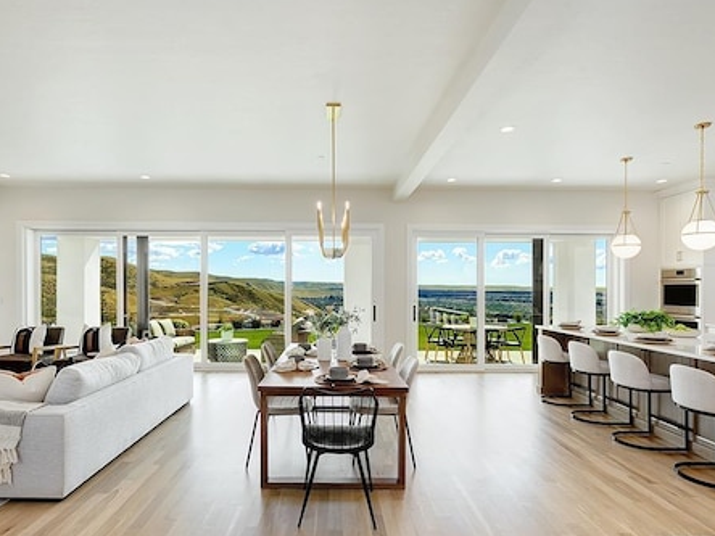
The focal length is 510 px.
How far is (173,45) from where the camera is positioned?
3325 mm

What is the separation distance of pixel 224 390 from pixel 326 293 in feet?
7.71

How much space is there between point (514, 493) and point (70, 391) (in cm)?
304

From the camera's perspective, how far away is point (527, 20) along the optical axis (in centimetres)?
269

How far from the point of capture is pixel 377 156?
6.19 metres

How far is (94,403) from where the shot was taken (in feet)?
11.3

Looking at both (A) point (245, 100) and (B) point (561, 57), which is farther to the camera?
(A) point (245, 100)

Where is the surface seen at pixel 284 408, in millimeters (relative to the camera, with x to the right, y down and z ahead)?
(-555, 1054, 3768)

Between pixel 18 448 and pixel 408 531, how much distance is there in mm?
2432

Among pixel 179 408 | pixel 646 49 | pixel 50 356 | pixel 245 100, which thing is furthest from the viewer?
pixel 50 356

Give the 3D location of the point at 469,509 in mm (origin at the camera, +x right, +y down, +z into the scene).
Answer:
(680, 1483, 3107)

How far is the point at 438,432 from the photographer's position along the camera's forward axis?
4805mm

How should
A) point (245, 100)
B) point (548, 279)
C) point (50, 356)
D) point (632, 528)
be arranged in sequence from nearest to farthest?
point (632, 528), point (245, 100), point (50, 356), point (548, 279)

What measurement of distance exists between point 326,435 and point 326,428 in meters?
0.11

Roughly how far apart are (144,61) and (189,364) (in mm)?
3308

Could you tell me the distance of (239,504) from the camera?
10.2 feet

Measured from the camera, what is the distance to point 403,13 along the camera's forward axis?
9.77 feet

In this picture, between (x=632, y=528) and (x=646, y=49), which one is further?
(x=646, y=49)

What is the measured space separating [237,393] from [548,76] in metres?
4.85

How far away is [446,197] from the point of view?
324 inches

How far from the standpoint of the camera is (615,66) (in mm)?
3730

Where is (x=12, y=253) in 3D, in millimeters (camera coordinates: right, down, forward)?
(-5396, -223, 7719)
